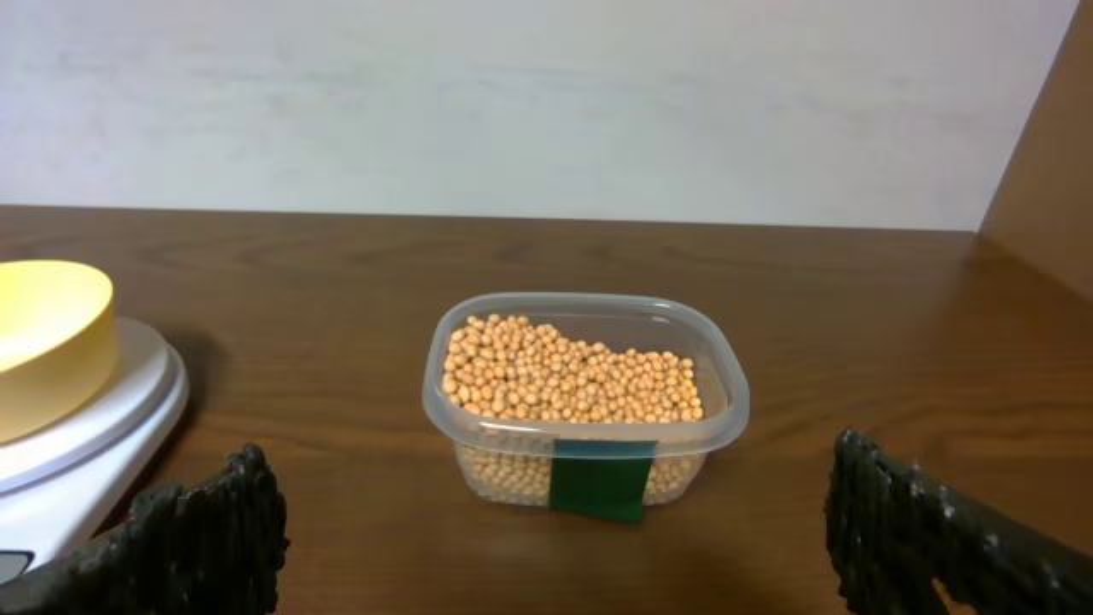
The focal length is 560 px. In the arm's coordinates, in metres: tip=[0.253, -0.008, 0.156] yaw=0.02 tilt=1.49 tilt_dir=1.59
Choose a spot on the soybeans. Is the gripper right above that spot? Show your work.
Soybeans: pixel (572, 376)
Going straight down, the gripper lands: below the picture
Error right in the picture ≈ 0.020 m
Error up in the picture ≈ 0.176 m
Picture right, in the arm's axes = (cos(yaw), sin(yaw)) = (cos(0.02), sin(0.02)) = (1.000, 0.020)
Picture up, in the arm's axes = (-sin(yaw), cos(yaw)) = (-0.020, 1.000)
Move = error right × picture right + error up × picture up = 0.020 × (1.000, 0.020) + 0.176 × (-0.020, 1.000) = (0.016, 0.176) m
New position = tip + move = (0.253, -0.008) + (0.016, 0.176) = (0.269, 0.168) m
Length of the move = √(0.016² + 0.176²) = 0.177 m
Lined up (within 0.02 m)? 0.177 ≥ 0.02, so no
